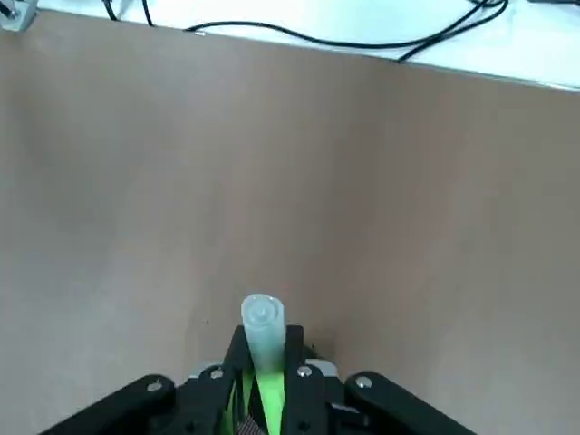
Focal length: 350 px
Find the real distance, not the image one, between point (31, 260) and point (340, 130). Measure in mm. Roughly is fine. Around 353mm
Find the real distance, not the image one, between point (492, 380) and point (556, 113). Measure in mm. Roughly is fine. Around 264mm
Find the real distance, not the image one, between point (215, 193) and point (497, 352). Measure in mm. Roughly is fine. Around 302mm
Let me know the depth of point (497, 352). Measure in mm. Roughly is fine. Around 306mm
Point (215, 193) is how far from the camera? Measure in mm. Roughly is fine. Around 363mm
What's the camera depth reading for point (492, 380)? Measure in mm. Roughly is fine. Around 302mm
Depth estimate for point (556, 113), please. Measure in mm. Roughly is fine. Around 345mm
